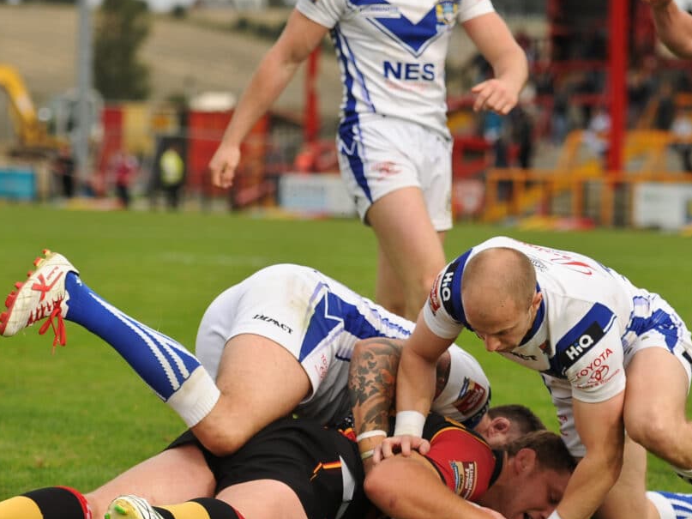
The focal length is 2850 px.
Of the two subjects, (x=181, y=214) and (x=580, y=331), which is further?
(x=181, y=214)

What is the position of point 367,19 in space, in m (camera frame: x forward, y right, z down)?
(13.45, 0.10, -1.13)

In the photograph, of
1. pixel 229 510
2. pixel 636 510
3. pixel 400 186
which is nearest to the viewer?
pixel 229 510

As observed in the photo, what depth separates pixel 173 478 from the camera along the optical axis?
9.64m

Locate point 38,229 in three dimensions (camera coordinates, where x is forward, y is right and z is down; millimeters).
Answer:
(48437, -5204, -507)

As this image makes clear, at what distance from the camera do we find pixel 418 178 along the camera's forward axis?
44.4ft

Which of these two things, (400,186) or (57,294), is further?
(400,186)

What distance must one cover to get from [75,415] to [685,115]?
164 ft

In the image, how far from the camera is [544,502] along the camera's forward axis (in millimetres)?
10557

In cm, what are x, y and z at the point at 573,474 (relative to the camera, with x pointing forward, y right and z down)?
(980, 78, 74)

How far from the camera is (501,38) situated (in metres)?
13.7

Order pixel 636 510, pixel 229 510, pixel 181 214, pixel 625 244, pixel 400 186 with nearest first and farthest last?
pixel 229 510
pixel 636 510
pixel 400 186
pixel 625 244
pixel 181 214

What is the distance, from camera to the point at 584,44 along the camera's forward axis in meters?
75.9

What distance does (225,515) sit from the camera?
8742 millimetres

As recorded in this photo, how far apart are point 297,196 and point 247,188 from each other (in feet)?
23.6

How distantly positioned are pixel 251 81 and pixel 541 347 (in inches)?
187

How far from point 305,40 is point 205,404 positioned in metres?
4.02

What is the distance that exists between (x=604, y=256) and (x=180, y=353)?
28008 millimetres

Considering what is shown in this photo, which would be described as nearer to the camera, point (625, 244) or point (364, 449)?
point (364, 449)

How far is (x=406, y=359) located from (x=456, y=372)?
2.87 feet

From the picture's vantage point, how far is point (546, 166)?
67354 millimetres

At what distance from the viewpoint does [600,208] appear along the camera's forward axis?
56.8 m

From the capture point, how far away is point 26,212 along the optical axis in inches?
2453
